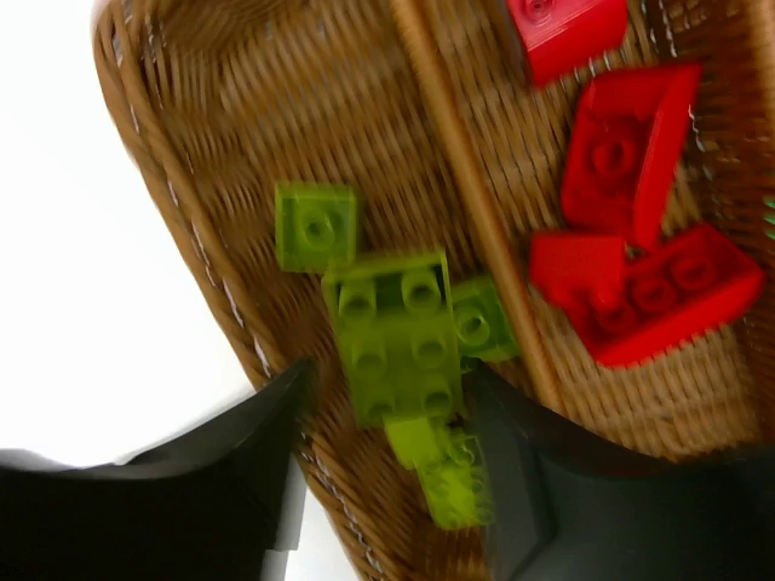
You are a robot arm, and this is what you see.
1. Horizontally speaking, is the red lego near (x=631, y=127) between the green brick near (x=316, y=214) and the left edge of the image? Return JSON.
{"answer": "no"}
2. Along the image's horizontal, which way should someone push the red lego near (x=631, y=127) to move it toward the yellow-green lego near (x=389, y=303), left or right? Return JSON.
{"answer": "left"}
